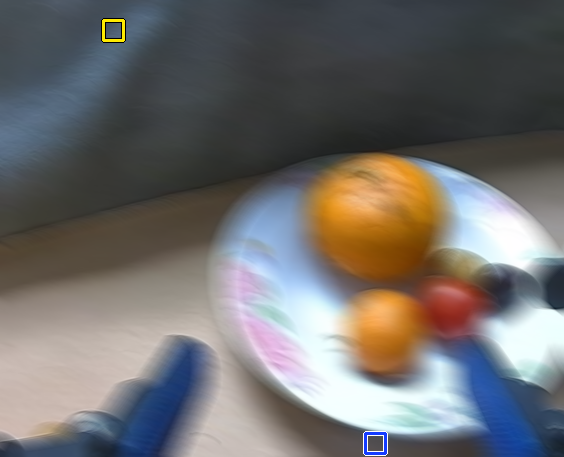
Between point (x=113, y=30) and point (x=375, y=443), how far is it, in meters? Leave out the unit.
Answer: 0.223
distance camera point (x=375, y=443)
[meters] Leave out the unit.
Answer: 0.153
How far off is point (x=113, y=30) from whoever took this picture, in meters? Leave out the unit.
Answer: 0.163
